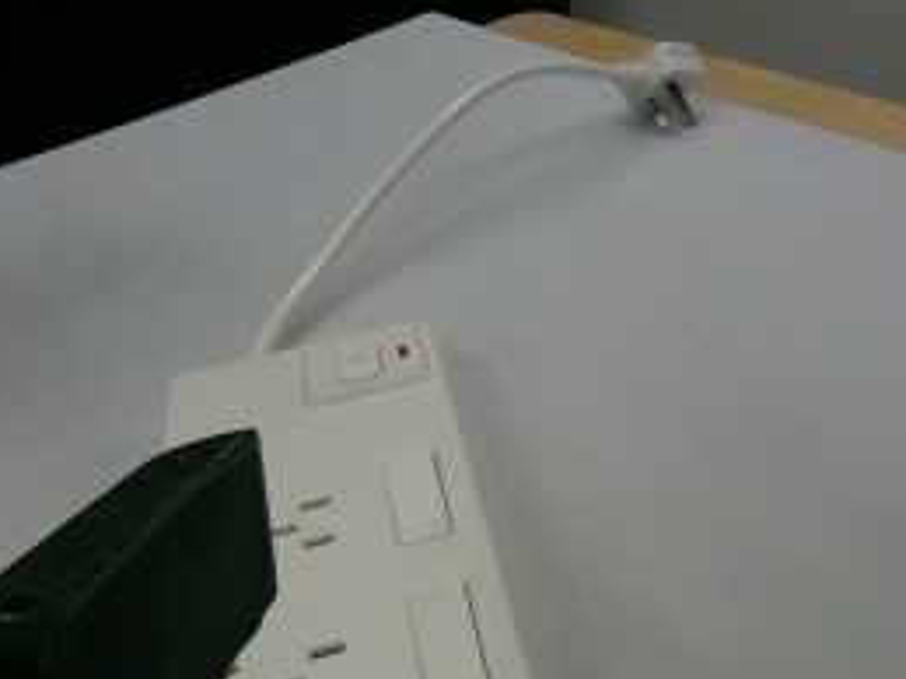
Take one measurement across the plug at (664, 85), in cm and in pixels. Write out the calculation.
Real size ≈ 4.1 cm
Endpoints: (620, 85), (697, 85)
Size in pixels = 697 - 620 = 77 px
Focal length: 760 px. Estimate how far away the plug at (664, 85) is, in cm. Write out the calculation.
Depth = focal length × real size / size in pixels = 760 × 4.1 / 77 = 40.5 cm
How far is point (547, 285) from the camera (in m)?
0.300
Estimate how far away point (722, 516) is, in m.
0.216
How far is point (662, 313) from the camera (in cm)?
28.4
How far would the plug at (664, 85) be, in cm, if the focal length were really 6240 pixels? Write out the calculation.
Depth = focal length × real size / size in pixels = 6240 × 4.1 / 77 = 332.3 cm
